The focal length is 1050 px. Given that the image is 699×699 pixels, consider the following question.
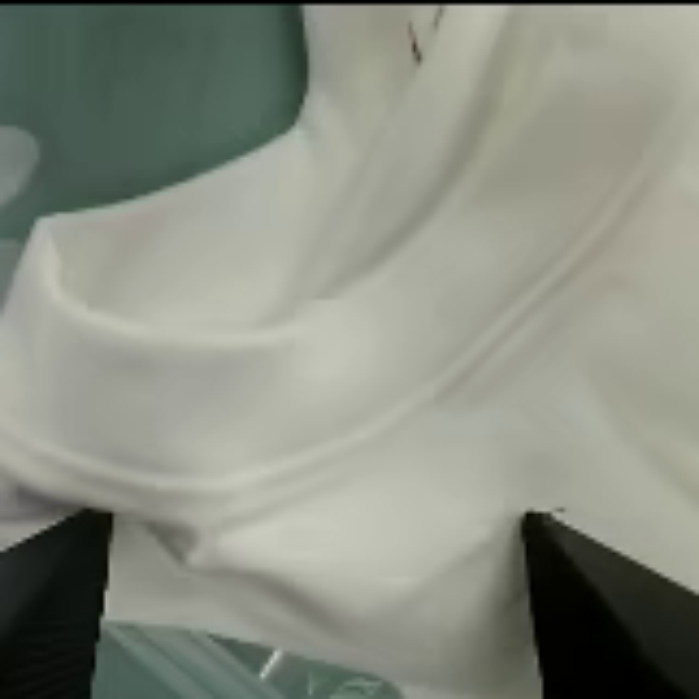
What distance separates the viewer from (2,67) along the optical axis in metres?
0.157

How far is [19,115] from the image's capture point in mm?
162

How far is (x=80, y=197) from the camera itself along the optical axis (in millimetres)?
174

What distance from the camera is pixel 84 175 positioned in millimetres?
173

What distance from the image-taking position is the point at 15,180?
165 mm

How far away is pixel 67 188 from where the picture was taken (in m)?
0.172

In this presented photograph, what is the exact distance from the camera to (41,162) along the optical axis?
0.167 m
